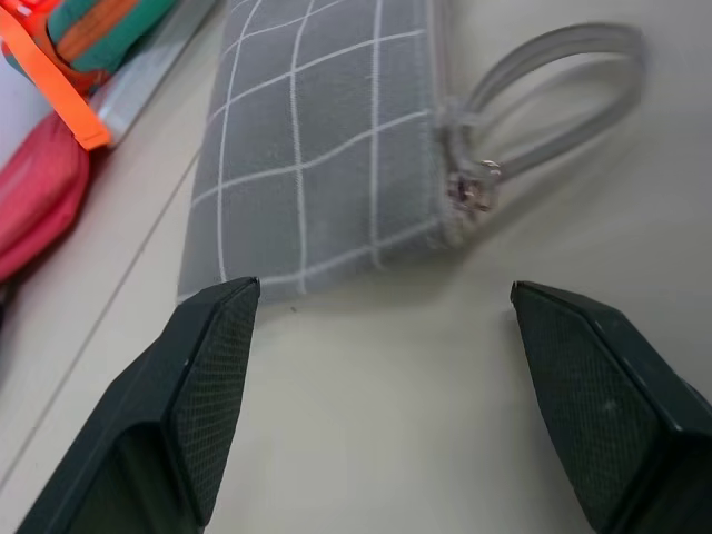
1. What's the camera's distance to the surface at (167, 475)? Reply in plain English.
Looks like 6.1 cm.
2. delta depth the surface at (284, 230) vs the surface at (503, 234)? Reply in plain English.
Depth difference is 3.4 cm.
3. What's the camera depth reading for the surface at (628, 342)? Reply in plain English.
It's 6.7 cm away.
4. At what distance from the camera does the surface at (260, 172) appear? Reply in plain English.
About 15.1 cm from the camera.
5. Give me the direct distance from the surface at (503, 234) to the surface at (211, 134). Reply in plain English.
Best guess: 12.2 cm.
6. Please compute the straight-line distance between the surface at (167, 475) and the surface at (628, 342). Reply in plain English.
It comes to 7.1 cm.
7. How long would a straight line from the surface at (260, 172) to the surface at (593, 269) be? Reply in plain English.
Straight line: 10.8 cm.
